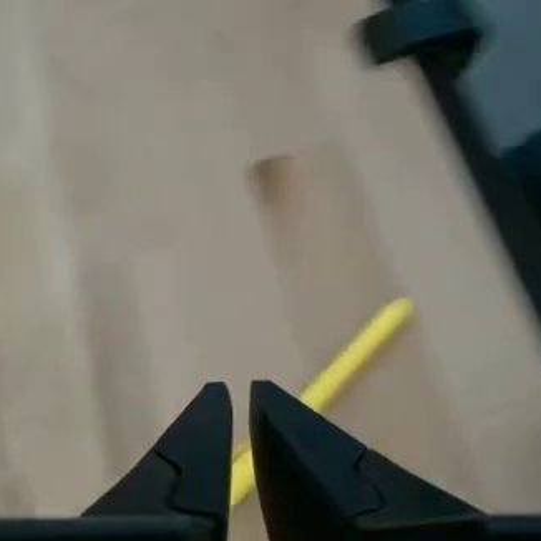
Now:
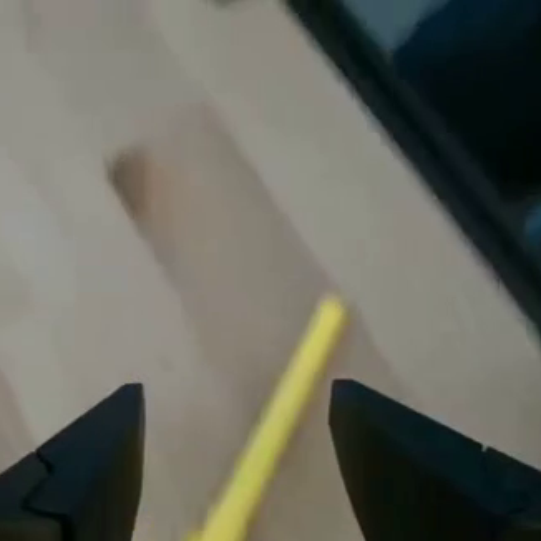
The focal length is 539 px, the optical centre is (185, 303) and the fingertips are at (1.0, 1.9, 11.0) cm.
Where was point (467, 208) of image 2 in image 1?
[528, 274]
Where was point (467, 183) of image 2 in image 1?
[534, 258]
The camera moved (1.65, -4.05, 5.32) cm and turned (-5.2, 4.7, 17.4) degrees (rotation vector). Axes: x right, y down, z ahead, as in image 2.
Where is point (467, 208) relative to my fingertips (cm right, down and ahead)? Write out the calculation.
Same point in image 1: (528, 274)
Lens distortion: small
Without the rotation = (528, 274) rotated by (5.2, -4.7, -17.4) degrees = (444, 135)
Shift in y = 135 - 208 = -73 px
Pixels from centre = 135 - 303 = -168 px
Depth = (focal length × move down - pixels from centre × move ahead) / shift = (539 × (-4.05) - (-168) × 5.32) / (-73) = (-2182.95 - (-893.76)) / (-73) = -1289.19 / (-73) = 17.7 cm
Right of the camera = (x - centre x) × depth / focal length = (467 - 185) × 17.7 / 539 = 9.3 cm
Down from the camera = (y - centre y) × depth / focal length = (208 - 303) × 17.7 / 539 = -3.1 cm
From the fingertips = (right, down, depth) - fingertips = (9.3, -3.1, 17.7) - (1.0, 1.9, 11.0) = (8.3, -5.0, 6.7) cm
Would closing now pinch that exact spot? no
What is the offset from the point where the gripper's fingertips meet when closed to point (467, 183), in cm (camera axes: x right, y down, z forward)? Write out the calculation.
Same point in image 1: (534, 258)
Lens distortion: small
Without the rotation = (534, 258) rotated by (5.2, -4.7, -17.4) degrees = (446, 119)
Shift in y = 119 - 183 = -64 px
Pixels from centre = 119 - 303 = -184 px
Depth = (focal length × move down - pixels from centre × move ahead) / shift = (539 × (-4.05) - (-184) × 5.32) / (-64) = (-2182.95 - (-978.88)) / (-64) = -1204.07 / (-64) = 18.8 cm
Right of the camera = (x - centre x) × depth / focal length = (467 - 185) × 18.8 / 539 = 9.8 cm
Down from the camera = (y - centre y) × depth / focal length = (183 - 303) × 18.8 / 539 = -4.2 cm
From the fingertips = (right, down, depth) - fingertips = (9.8, -4.2, 18.8) - (1.0, 1.9, 11.0) = (8.8, -6.1, 7.8) cm
Would closing now pinch that exact spot? no
